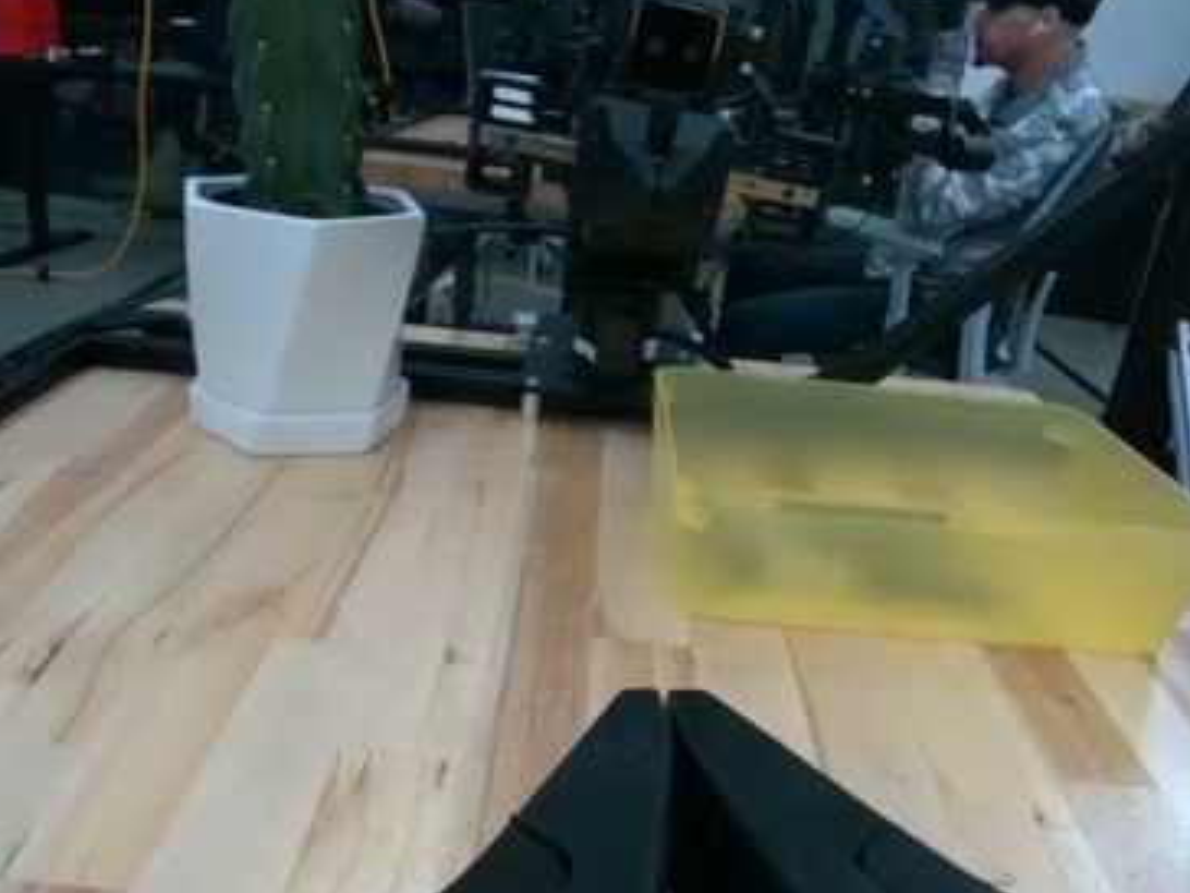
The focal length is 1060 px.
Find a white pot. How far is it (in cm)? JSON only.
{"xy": [299, 282], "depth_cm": 56.9}
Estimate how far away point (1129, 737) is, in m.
0.436
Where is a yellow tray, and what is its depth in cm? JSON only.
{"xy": [1090, 557], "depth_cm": 47.6}
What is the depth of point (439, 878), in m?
0.328
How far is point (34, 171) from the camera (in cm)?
406.5
